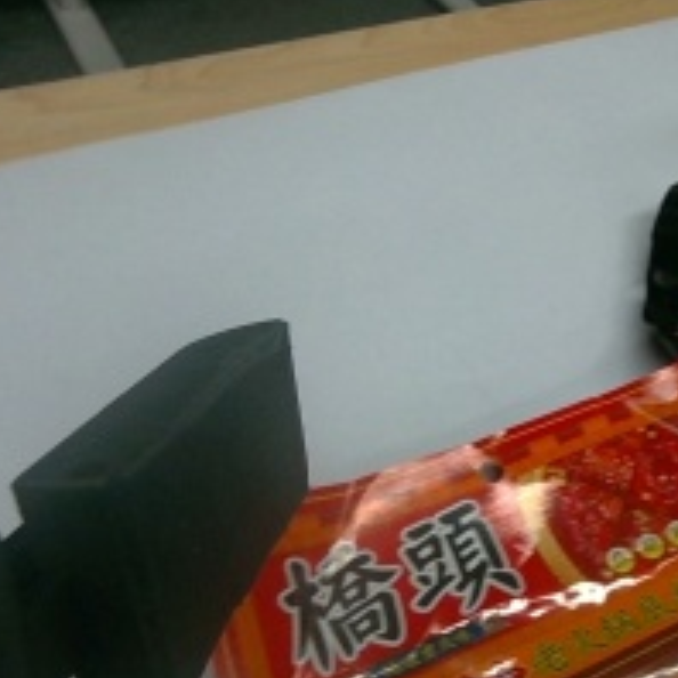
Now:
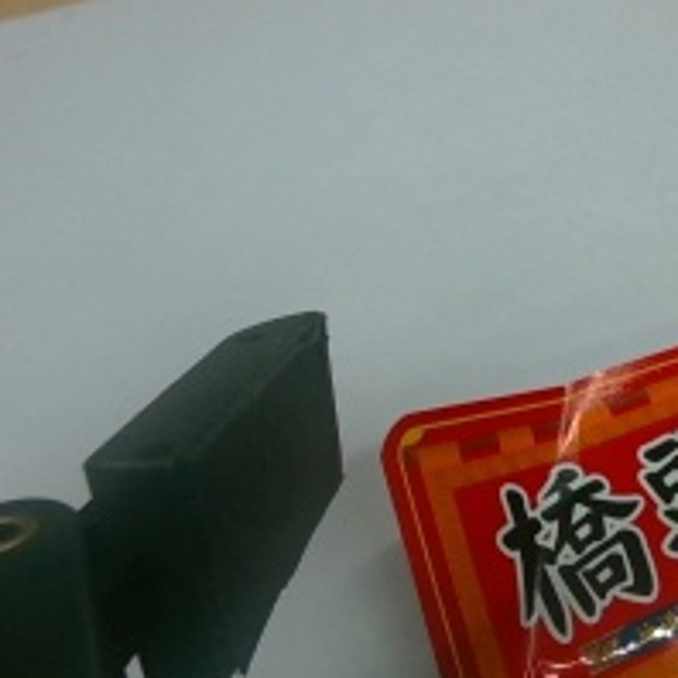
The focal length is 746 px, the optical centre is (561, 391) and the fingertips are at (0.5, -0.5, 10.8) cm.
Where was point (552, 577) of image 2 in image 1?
[322, 628]
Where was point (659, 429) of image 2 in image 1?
[420, 515]
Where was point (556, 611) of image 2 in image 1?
[323, 653]
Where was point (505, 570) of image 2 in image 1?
[283, 622]
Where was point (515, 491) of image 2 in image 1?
[298, 562]
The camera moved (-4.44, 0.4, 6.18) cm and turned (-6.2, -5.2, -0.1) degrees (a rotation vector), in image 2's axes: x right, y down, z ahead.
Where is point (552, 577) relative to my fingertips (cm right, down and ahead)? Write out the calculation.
Match in image 1: (322, 628)
Lens distortion: small
Without the rotation = (322, 628) rotated by (6.2, 5.2, 0.1) degrees = (400, 537)
Disparity in x = 400 - 552 = -152 px
Pixels from centre = 400 - 561 = -161 px
Depth = (focal length * move right - pixels from centre * move ahead) / disparity = (746 * (-4.44) - (-161) * 6.18) / (-152) = (-3312.24 - (-994.98)) / (-152) = -2317.26 / (-152) = 15.2 cm
Right of the camera = (x - centre x) * depth / focal length = (552 - 561) * 15.2 / 746 = -0.2 cm
Down from the camera = (y - centre y) * depth / focal length = (577 - 391) * 15.2 / 746 = 3.8 cm
From the fingertips = (right, down, depth) - fingertips = (-0.2, 3.8, 15.2) - (0.5, -0.5, 10.8) = (-0.7, 4.3, 4.4) cm
If I closed now, would that point be between the fingertips? no
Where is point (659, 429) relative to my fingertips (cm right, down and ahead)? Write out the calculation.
Match in image 1: (420, 515)
Lens distortion: small
Without the rotation = (420, 515) rotated by (6.2, 5.2, 0.1) degrees = (490, 432)
Disparity in x = 490 - 659 = -169 px
Pixels from centre = 490 - 561 = -71 px
Depth = (focal length * move right - pixels from centre * move ahead) / disparity = (746 * (-4.44) - (-71) * 6.18) / (-169) = (-3312.24 - (-438.78)) / (-169) = -2873.46 / (-169) = 17.0 cm
Right of the camera = (x - centre x) * depth / focal length = (659 - 561) * 17.0 / 746 = 2.2 cm
Down from the camera = (y - centre y) * depth / focal length = (429 - 391) * 17.0 / 746 = 0.9 cm
From the fingertips = (right, down, depth) - fingertips = (2.2, 0.9, 17.0) - (0.5, -0.5, 10.8) = (1.7, 1.4, 6.2) cm
If I closed now, would that point be between the fingertips? no
